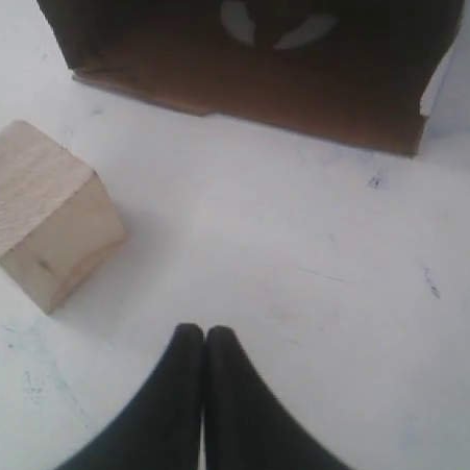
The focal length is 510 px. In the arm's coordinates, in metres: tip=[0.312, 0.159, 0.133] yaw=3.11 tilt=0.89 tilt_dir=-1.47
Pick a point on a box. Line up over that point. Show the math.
Box: pixel (357, 88)
Spot straight below the gripper: (242, 445)
Gap right in the image ≈ 0.081 m
Gap up in the image ≈ 0.216 m
Image right, in the arm's axes = (cos(yaw), sin(yaw)) = (cos(3.11), sin(3.11)) = (-1.000, 0.032)
Image up, in the arm's axes = (-sin(yaw), cos(yaw)) = (-0.032, -1.000)
Move = gap right × image right + gap up × image up = 0.081 × (-1.000, 0.032) + 0.216 × (-0.032, -1.000) = (-0.088, -0.213) m
New position = tip + move = (0.312, 0.159) + (-0.088, -0.213) = (0.224, -0.054) m
Length of the move = √((-0.088)² + (-0.213)²) = 0.230 m
Lined up already (within 0.02 m)? 0.230 ≥ 0.02, so no
